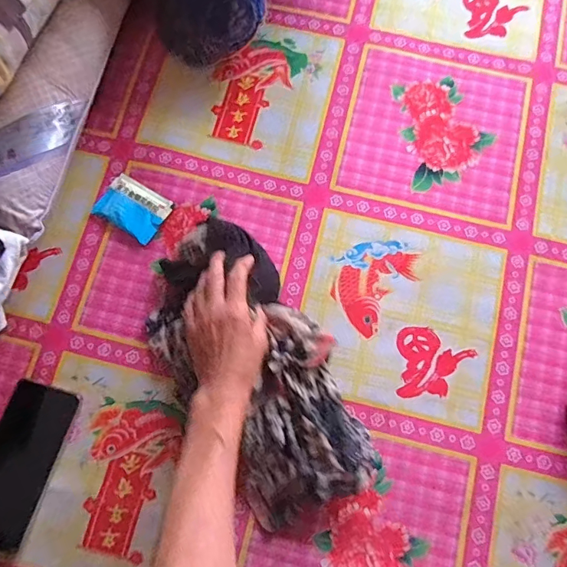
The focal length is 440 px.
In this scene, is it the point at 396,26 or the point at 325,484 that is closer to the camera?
the point at 325,484

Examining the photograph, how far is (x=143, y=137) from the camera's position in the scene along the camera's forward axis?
1.860ft

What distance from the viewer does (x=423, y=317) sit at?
526 mm

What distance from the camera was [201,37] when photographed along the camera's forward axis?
556mm

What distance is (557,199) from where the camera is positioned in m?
0.556

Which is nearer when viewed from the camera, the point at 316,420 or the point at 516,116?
the point at 316,420

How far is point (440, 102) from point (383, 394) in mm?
389

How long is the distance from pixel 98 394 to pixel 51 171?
263mm

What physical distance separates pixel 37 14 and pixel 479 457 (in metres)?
0.679

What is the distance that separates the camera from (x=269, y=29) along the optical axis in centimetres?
60.8

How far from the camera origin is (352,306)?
526 millimetres

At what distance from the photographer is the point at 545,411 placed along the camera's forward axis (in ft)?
1.639

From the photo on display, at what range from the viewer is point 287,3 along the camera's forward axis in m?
0.620

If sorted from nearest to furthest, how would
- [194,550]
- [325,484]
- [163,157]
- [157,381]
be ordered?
[194,550] < [325,484] < [157,381] < [163,157]

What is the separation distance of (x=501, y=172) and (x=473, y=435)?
0.330 metres

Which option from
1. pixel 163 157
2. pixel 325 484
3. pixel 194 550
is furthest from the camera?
pixel 163 157

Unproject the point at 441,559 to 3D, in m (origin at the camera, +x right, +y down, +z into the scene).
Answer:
(0.168, 0.294, 0.466)

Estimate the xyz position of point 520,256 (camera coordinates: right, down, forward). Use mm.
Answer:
(292, -33, 539)

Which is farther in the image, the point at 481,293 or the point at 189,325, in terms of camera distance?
the point at 481,293

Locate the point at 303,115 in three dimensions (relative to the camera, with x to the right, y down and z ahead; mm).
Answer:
(26, -223, 580)

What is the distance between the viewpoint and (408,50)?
1.969ft

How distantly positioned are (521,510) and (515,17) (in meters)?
0.635

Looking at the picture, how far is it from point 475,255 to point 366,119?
0.224 metres
